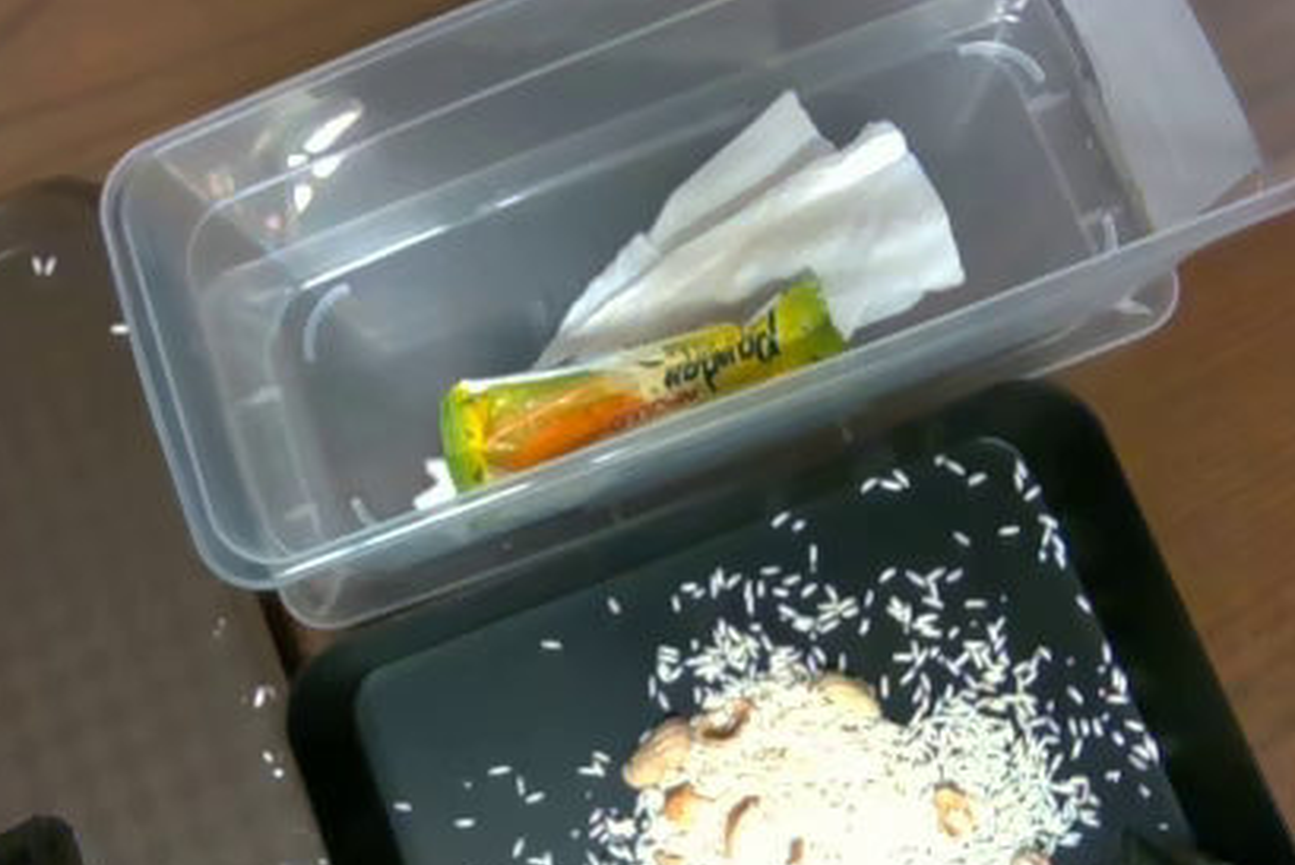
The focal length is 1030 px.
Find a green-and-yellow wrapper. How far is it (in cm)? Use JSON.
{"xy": [530, 416], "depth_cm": 32.9}
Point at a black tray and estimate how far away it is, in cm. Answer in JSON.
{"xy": [451, 698], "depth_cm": 35.6}
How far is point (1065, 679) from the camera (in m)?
0.336
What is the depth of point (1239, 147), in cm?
28.1
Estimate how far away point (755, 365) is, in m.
0.336
